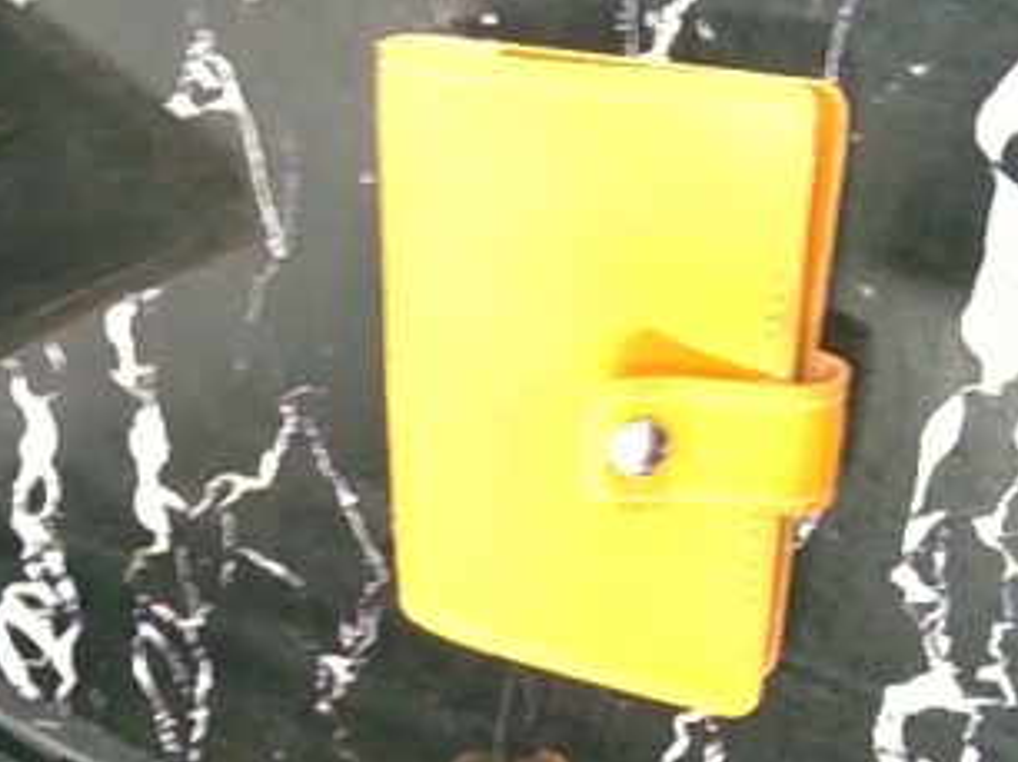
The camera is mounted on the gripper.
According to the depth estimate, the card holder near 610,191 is 0.216 m from the camera.
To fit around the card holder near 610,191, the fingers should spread 0.078 m.
